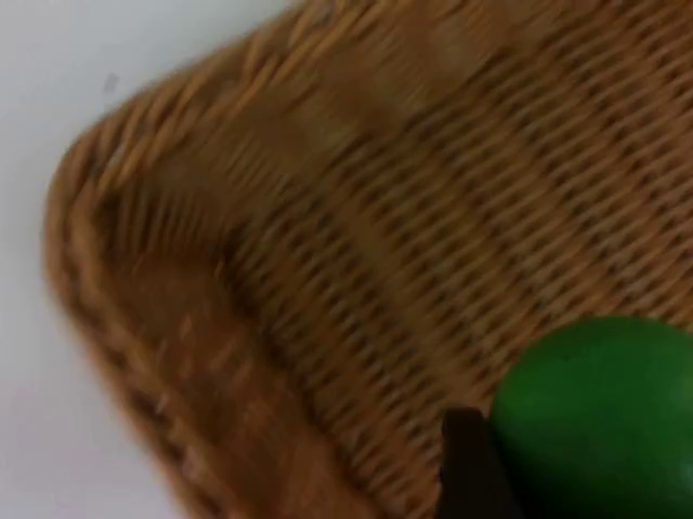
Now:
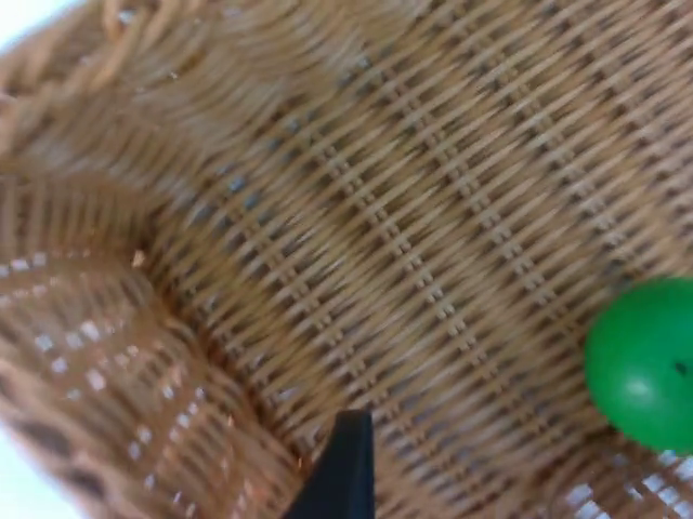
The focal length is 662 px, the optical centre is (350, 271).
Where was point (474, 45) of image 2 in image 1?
[514, 104]
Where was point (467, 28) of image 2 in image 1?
[508, 89]
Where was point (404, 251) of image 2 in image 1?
[448, 272]
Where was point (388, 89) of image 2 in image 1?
[443, 134]
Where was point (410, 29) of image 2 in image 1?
[465, 87]
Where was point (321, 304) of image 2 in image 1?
[373, 313]
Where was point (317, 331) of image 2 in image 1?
[369, 336]
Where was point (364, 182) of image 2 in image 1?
[417, 211]
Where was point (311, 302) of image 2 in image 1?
[365, 311]
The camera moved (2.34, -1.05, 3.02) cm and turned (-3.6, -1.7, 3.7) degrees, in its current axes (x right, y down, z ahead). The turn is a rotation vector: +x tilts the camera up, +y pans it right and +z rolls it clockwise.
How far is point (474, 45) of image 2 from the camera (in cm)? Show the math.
In image 1: (514, 104)
Lens distortion: small
Corrected for the turn = (514, 104) rotated by (3.6, 1.7, -3.7) degrees = (525, 46)
Parallax in x = 525 − 474 = 51 px
Pixels from centre = 525 − 350 = 175 px
Depth = (focal length × move right − pixels from centre × move ahead) / parallax = (662 × 2.34 − 175 × 3.02) / 51 = (1549.08 − 528.5) / 51 = 1020.58 / 51 = 20.0 cm
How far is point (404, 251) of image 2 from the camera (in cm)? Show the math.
In image 1: (448, 272)
Lens distortion: small
Corrected for the turn = (448, 272) rotated by (3.6, 1.7, -3.7) degrees = (467, 223)
Parallax in x = 467 − 404 = 63 px
Pixels from centre = 467 − 350 = 117 px
Depth = (focal length × move right − pixels from centre × move ahead) / parallax = (662 × 2.34 − 117 × 3.02) / 63 = (1549.08 − 353.34) / 63 = 1195.74 / 63 = 19.0 cm
